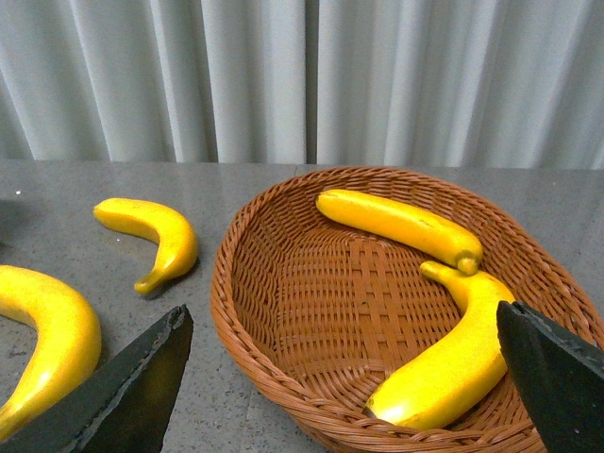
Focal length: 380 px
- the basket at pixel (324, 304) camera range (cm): 32.6
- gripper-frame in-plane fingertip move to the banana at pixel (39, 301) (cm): left by 21.3, down by 12.3
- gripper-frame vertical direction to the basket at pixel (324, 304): down
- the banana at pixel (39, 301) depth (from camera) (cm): 28.9
